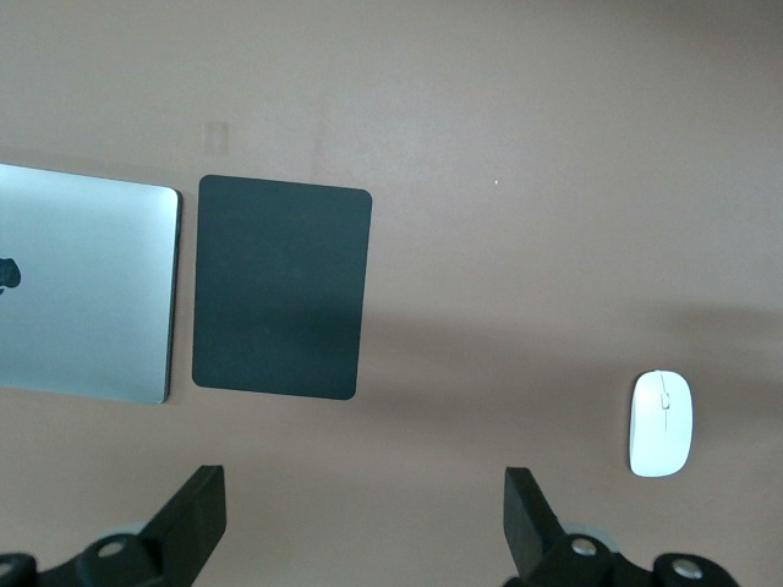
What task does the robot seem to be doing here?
It may be about to move the white mouse onto the dark mouse pad, though its gripper isn't holding anything yet.
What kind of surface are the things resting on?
A plain, smooth beige-grey surface
Is the gap between the fingertips and the closed silver laptop @ (x=80, y=295) smaller than 500 millimetres? Answer in JSON.
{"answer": true}
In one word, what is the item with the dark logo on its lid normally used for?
Computing
